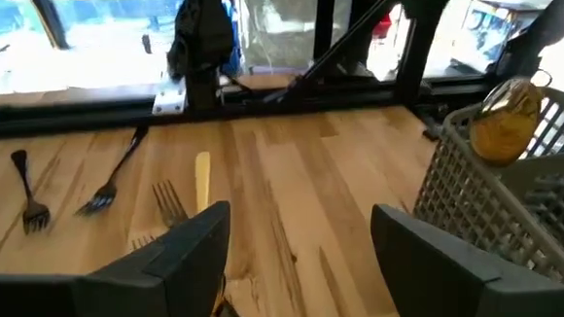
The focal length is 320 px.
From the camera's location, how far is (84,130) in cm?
51.1

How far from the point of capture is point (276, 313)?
280mm

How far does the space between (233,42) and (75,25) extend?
307.0 cm

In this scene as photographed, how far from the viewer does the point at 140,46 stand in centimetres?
293.3

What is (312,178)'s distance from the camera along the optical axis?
0.43m

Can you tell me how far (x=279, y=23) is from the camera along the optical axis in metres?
2.27

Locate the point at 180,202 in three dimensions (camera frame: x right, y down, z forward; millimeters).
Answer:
(-126, 55, 386)

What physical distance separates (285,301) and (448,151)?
197 mm

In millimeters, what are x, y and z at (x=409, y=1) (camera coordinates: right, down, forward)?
(201, -247, 500)

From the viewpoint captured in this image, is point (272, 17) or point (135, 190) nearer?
point (135, 190)

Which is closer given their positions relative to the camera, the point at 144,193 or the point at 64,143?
the point at 144,193

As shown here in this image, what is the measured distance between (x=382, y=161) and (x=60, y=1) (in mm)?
3274

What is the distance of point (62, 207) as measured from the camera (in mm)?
374

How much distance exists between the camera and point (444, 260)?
0.07 m

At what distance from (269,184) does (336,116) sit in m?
0.22

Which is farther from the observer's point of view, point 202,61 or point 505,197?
point 202,61

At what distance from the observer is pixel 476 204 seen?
0.23m
